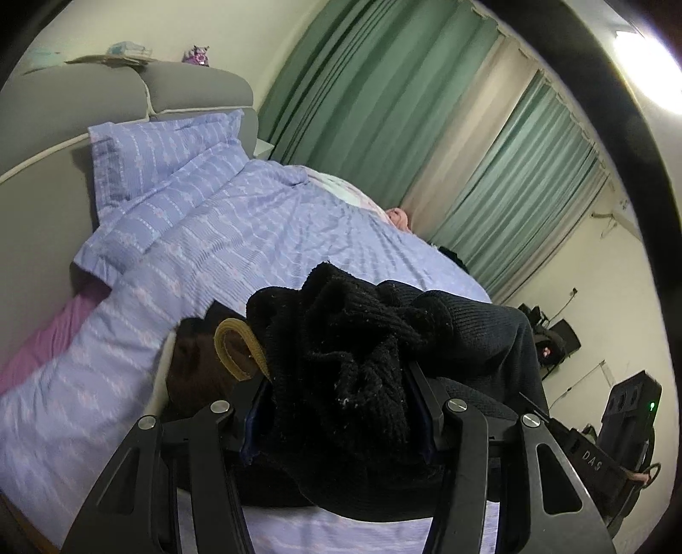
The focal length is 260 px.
the surface at (511, 133) distance from lens: 1.63 metres
the matching pillow located at (161, 153) depth: 0.48 metres
